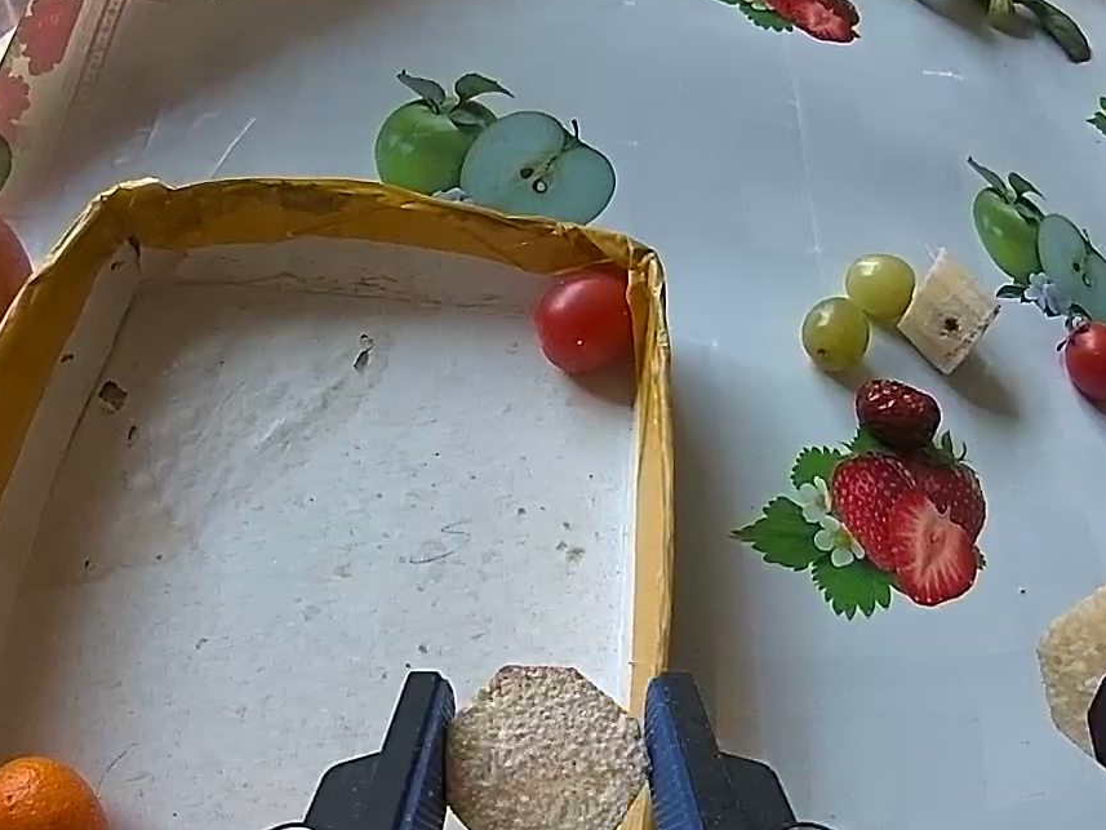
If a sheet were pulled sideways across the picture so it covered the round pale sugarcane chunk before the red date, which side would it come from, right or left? left
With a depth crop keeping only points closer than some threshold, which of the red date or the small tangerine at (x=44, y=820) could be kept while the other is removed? the small tangerine
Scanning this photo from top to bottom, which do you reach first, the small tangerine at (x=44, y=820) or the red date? the red date
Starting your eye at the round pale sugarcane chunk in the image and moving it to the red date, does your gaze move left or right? right
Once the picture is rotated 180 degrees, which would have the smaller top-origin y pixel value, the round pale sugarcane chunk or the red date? the round pale sugarcane chunk
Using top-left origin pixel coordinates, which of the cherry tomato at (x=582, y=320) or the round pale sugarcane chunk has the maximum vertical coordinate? the round pale sugarcane chunk
